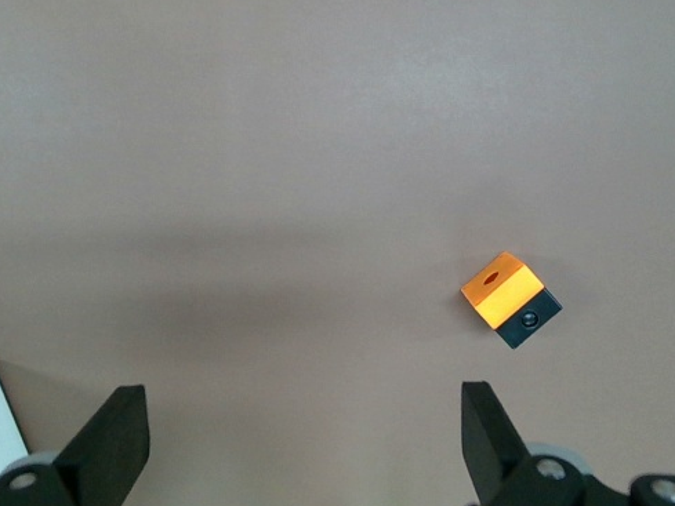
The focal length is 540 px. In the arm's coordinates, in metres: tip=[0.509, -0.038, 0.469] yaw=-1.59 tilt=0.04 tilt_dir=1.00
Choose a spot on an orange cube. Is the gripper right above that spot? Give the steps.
Orange cube: at (503, 287)
Going straight down, the gripper lands at: (342, 209)
Offset right in the picture ≈ 0.172 m
Offset up in the picture ≈ -0.076 m
Picture right, in the arm's axes = (cos(yaw), sin(yaw)) = (cos(-1.59), sin(-1.59)) = (-0.019, -1.000)
Picture up, in the arm's axes = (-sin(yaw), cos(yaw)) = (1.000, -0.019)
Move = offset right * picture right + offset up * picture up = 0.172 * (-0.019, -1.000) + (-0.076) * (1.000, -0.019) = (-0.079, -0.171) m
New position = tip + move = (0.509, -0.038) + (-0.079, -0.171) = (0.430, -0.209) m
Length of the move = sqrt((-0.079)^2 + (-0.171)^2) = 0.188 m
Lined up (within 0.02 m)? 0.188 >= 0.02, so no
